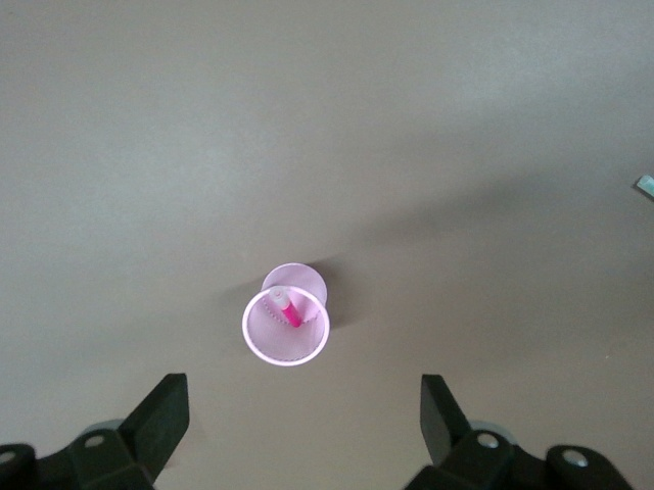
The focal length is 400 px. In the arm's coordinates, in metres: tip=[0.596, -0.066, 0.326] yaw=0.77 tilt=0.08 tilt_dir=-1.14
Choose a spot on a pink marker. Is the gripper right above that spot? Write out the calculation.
Pink marker: at (278, 295)
Where the gripper would land: (329, 255)
Gap right in the picture ≈ -0.048 m
Gap up in the picture ≈ -0.021 m
Picture right, in the arm's axes = (cos(yaw), sin(yaw)) = (cos(0.77), sin(0.77)) = (0.718, 0.696)
Picture up, in the arm's axes = (-sin(yaw), cos(yaw)) = (-0.696, 0.718)
Move = gap right × picture right + gap up × picture up = -0.048 × (0.718, 0.696) + (-0.021) × (-0.696, 0.718) = (-0.020, -0.048) m
Goal = tip + move = (0.596, -0.066) + (-0.020, -0.048) = (0.576, -0.114) m
Length of the move = √((-0.020)² + (-0.048)²) = 0.052 m
Lined up (within 0.02 m)? 0.052 ≥ 0.02, so no
